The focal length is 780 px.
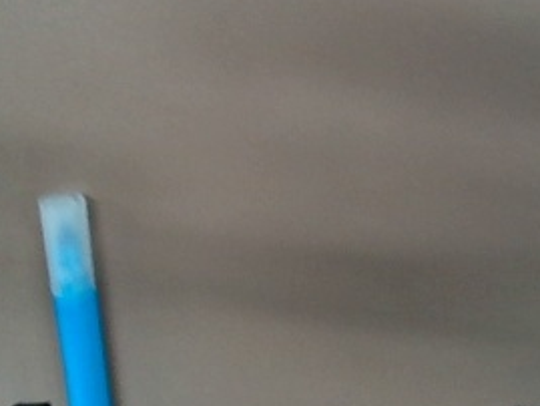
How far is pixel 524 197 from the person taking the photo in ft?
0.900

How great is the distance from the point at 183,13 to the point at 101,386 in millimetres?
147

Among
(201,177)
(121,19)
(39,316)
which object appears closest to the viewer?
(121,19)

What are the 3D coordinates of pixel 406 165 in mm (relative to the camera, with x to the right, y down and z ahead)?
(48, -13, 271)

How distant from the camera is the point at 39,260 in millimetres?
293

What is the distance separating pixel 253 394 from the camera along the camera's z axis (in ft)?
1.029

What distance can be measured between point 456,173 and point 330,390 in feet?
0.335

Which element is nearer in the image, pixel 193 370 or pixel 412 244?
pixel 412 244

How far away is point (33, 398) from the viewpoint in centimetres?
31.8

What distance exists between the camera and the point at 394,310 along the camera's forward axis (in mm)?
296

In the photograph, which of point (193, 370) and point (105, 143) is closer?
point (105, 143)

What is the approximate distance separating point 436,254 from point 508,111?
0.059 meters

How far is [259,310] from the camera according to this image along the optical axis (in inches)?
11.72

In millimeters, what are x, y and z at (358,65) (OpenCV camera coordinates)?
(30, -46, 257)

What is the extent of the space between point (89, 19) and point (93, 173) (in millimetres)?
54

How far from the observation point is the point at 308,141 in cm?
26.9

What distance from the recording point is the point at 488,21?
24.8 cm

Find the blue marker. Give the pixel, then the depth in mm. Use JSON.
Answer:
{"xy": [81, 352], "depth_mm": 301}
